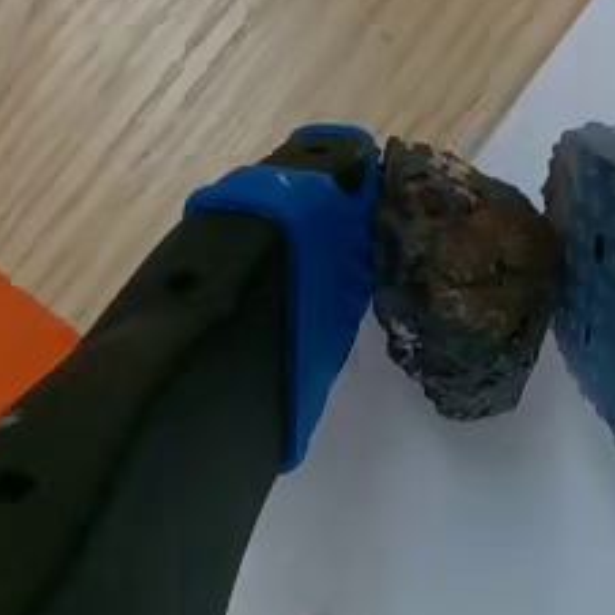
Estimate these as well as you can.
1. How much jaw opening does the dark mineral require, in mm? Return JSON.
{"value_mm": 21}
